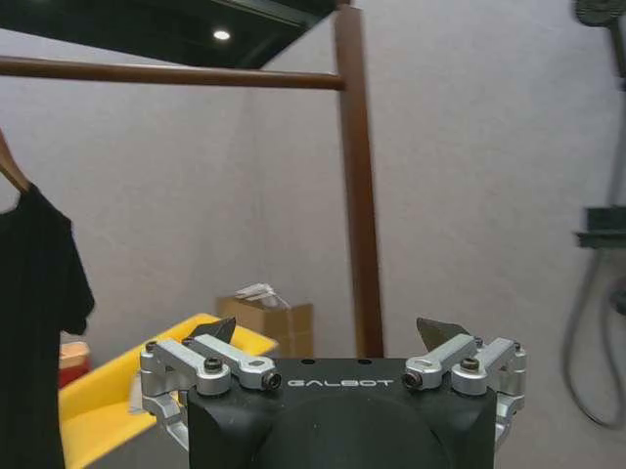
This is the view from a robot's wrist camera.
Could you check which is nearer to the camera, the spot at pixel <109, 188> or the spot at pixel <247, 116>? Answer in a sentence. The spot at pixel <109, 188> is closer.
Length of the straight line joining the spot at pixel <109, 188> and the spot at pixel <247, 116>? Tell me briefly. About 1.9 feet.
